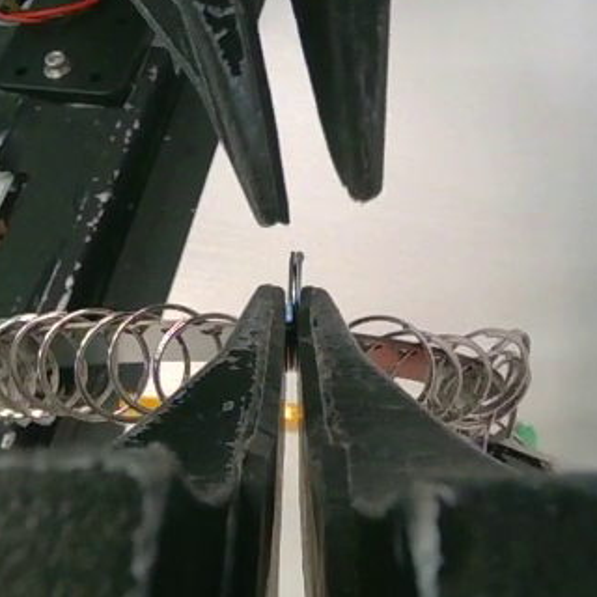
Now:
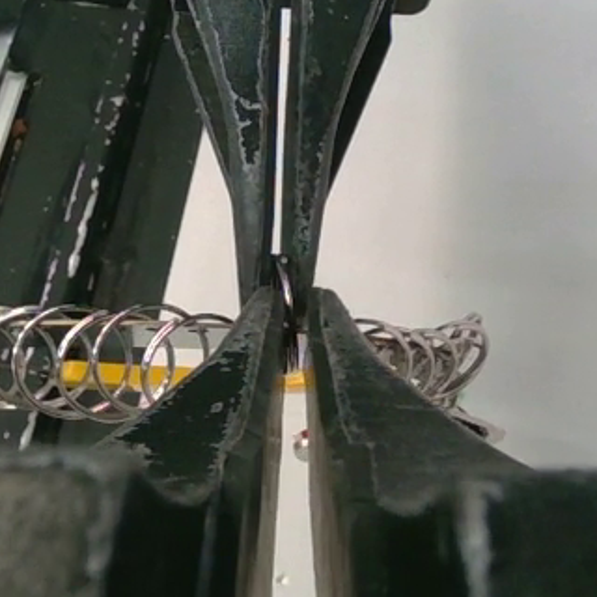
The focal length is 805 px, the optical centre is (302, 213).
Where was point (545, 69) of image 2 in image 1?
[577, 148]
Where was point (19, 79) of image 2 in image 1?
[5, 179]
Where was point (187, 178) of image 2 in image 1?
[171, 275]
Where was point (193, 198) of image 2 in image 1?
[175, 296]
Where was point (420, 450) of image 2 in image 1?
on the gripper
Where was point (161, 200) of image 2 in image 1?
[141, 300]
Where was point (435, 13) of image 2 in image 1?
[450, 98]
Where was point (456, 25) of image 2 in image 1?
[473, 108]
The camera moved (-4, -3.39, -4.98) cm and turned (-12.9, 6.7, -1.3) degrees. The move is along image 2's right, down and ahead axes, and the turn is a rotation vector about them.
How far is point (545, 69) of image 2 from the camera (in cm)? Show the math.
Match in image 1: (577, 148)
Lens distortion: small
With the camera's turn undone = (577, 148) rotated by (12.9, -6.7, 1.3) degrees = (488, -30)
Parallax in y = -30 - 69 = -99 px
Pixels from centre = -30 - 213 = -243 px
Depth = (focal length * move down - pixels from centre * move ahead) / parallax = (805 * (-3.39) - (-243) * (-4.98)) / (-99) = (-2728.95 - 1210.14) / (-99) = -3939.09 / (-99) = 39.8 cm
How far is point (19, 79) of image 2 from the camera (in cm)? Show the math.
Match in image 1: (5, 179)
Lens distortion: small
With the camera's turn undone = (5, 179) rotated by (12.9, -6.7, 1.3) degrees = (-119, -23)
Parallax in x = -119 - 19 = -138 px
Pixels from centre = -119 - 302 = -421 px
Depth = (focal length * move right - pixels from centre * move ahead) / parallax = (805 * (-4) - (-421) * (-4.98)) / (-138) = (-3220 - 2096.58) / (-138) = -5316.58 / (-138) = 38.5 cm
